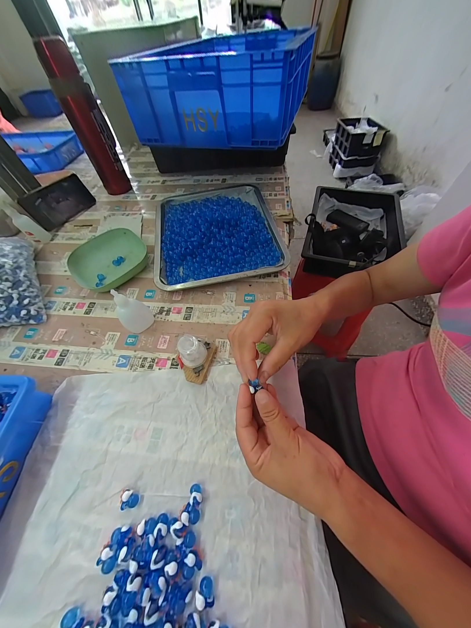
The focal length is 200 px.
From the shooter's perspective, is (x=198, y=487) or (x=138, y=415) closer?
(x=198, y=487)

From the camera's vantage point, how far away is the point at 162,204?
515 millimetres

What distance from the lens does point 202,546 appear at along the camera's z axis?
20.7 centimetres

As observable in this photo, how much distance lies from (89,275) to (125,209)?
246 mm

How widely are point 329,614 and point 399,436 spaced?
199 millimetres

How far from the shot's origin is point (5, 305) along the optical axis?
33.9 cm

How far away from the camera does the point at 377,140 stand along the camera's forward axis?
1.557 meters

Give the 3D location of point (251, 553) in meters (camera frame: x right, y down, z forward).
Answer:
(0.016, 0.239, 0.204)

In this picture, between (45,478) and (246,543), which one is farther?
(45,478)

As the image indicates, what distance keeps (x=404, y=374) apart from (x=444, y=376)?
0.110m

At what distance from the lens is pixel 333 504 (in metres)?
0.174

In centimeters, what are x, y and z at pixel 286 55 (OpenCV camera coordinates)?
(8.7, -44.8, 35.2)

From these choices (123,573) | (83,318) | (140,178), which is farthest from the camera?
(140,178)

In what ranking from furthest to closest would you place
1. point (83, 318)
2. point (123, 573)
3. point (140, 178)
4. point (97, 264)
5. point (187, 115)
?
1. point (140, 178)
2. point (187, 115)
3. point (97, 264)
4. point (83, 318)
5. point (123, 573)

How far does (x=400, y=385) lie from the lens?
0.309m

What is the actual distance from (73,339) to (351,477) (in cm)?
43.3

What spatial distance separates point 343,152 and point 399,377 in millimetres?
2116

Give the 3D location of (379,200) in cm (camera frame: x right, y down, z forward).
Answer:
(56.4, -44.4, 79.7)

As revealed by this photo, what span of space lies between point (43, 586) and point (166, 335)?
0.930 ft

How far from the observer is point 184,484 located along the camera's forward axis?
0.773 ft

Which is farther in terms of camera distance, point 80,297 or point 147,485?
point 80,297

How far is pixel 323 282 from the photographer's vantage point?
76.7 centimetres

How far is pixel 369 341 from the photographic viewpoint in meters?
1.073
